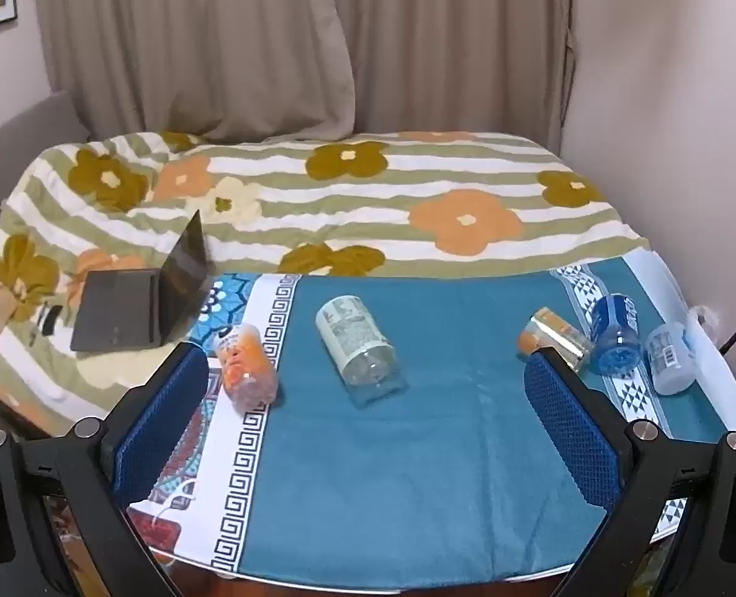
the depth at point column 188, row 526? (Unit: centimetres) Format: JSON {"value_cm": 30.0}
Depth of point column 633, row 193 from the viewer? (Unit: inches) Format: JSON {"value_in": 40.0}
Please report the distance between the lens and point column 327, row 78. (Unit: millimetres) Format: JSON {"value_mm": 1186}
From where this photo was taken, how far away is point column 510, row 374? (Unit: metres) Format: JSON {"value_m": 0.425}
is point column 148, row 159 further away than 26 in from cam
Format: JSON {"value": true}
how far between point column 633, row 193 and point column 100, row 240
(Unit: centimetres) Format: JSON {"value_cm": 166.6}
